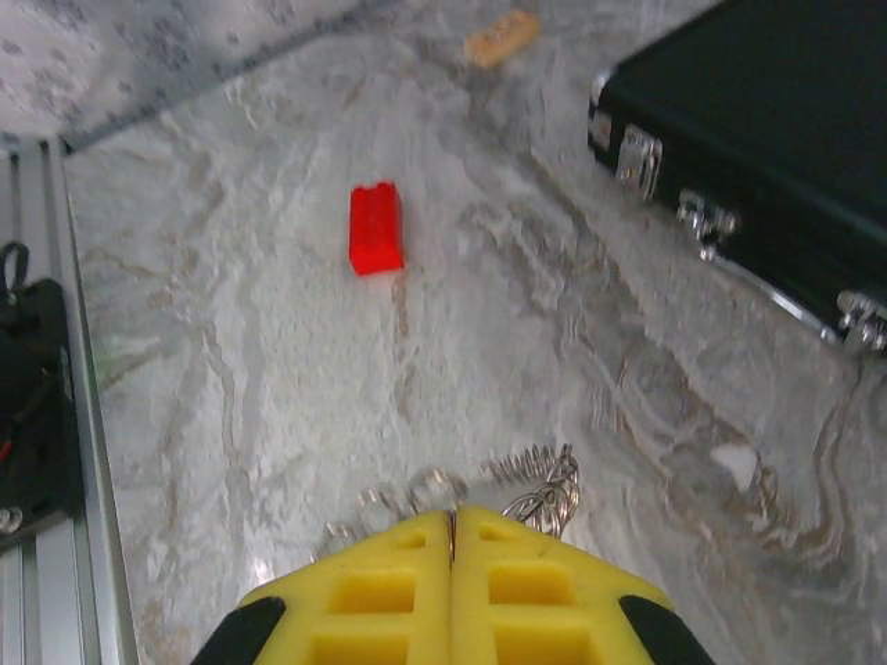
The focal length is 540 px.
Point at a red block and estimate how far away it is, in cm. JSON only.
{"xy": [374, 238], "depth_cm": 34.4}
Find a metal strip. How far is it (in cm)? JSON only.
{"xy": [65, 615], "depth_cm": 27.4}
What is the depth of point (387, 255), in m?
0.34
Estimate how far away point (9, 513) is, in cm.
29.3
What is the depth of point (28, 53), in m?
0.47
